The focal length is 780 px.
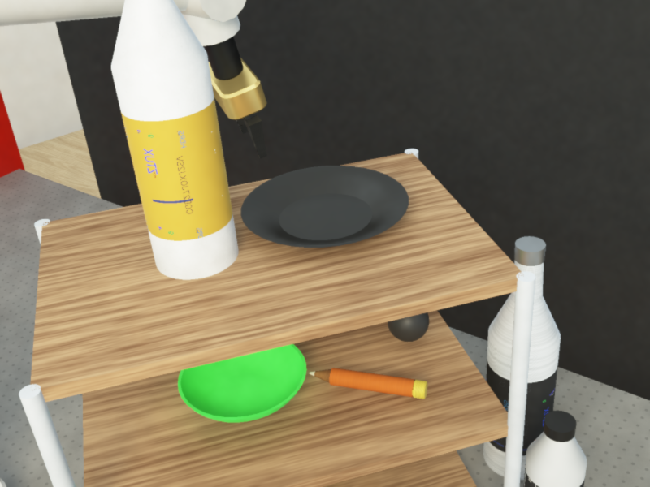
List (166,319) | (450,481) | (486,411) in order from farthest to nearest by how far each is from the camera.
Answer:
(450,481) > (486,411) > (166,319)

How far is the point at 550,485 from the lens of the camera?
2.528 feet

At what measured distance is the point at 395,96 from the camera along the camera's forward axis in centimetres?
127.9

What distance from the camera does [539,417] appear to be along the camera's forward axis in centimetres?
86.5

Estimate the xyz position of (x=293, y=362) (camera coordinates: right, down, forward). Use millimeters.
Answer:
(-33, 124, 815)

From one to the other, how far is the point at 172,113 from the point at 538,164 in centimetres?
71.7

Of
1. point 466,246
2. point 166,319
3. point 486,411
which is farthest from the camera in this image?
point 486,411

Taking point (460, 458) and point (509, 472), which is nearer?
point (509, 472)

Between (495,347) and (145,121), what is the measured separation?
44.4cm

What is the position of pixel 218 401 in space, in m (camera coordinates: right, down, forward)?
(-0.108, 0.160, 0.794)

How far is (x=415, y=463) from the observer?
93.0cm

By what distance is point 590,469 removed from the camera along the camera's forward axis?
3.013 ft

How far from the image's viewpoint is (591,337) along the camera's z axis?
4.143 ft

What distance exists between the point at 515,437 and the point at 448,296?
0.188m

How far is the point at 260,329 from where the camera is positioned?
2.029ft

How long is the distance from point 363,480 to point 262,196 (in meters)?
0.367

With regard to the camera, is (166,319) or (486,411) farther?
(486,411)

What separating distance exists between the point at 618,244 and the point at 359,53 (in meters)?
0.506

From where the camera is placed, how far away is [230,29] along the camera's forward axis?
976 millimetres

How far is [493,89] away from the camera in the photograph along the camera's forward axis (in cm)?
116.2

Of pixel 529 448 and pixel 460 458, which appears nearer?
pixel 529 448

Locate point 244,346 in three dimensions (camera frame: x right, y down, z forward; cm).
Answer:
(-6.2, 8.1, 61.0)

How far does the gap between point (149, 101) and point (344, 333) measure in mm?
381
